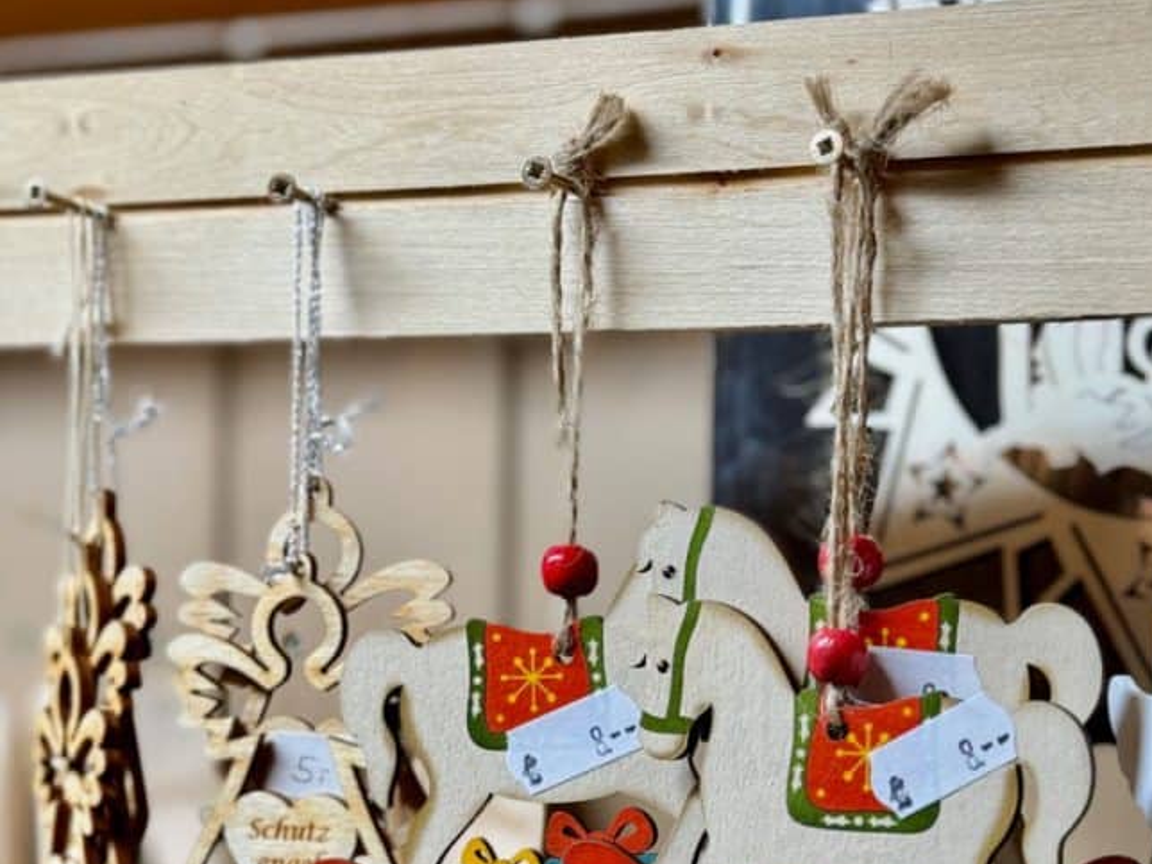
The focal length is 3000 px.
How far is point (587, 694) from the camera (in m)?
0.554
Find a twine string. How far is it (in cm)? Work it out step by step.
Pixel: (855, 321)
Edge pixels: (834, 721), (906, 77)
Apparent span = √((906 − 834)² + (721 − 77)²) = 648 px
Physical span ≈ 11.9 cm
Depth = focal length × physical span / apparent span = 3000 × 11.9 / 648 = 55.1 cm
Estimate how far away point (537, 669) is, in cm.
55.8
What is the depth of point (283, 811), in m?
0.579
